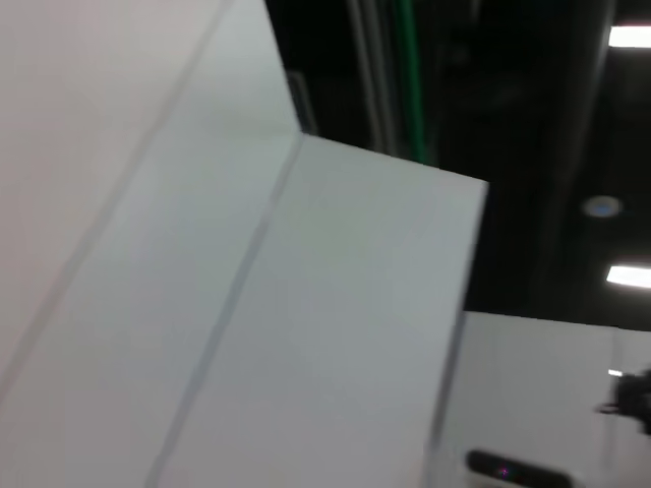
**Depth of point (x=333, y=387) from the viewer, in meters? No need to be exact. Tell me briefly.**
Approximately 0.94 m.

